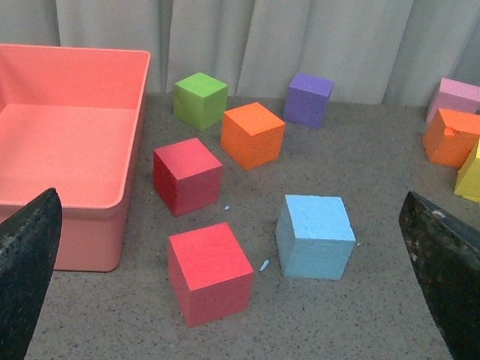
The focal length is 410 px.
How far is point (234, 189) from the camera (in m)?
0.529
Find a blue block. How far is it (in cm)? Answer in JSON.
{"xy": [315, 234], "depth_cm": 38.6}
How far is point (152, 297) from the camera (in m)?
0.392
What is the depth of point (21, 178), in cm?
52.0
